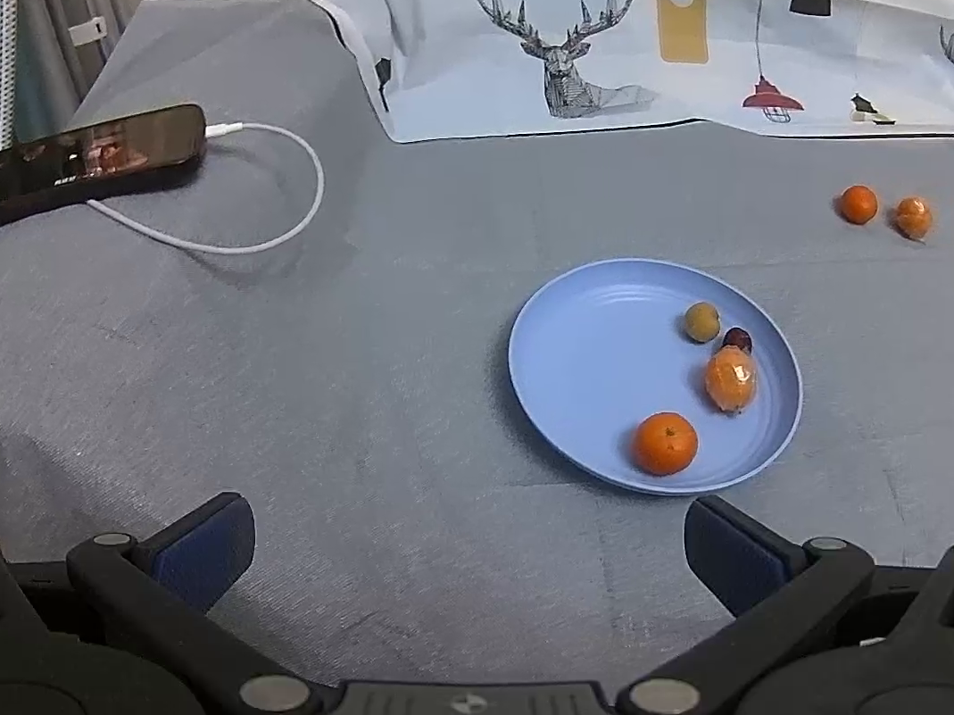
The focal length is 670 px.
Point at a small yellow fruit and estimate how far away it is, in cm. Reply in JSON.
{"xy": [699, 321], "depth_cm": 45.2}
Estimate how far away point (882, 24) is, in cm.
65.1
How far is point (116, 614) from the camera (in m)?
0.070
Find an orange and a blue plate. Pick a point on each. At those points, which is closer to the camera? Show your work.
Orange: at (664, 443), depth ≈ 37.1 cm
Blue plate: at (600, 353), depth ≈ 44.7 cm
Comparison: 37.1 < 44.7
Answer: orange
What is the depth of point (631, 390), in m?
0.428
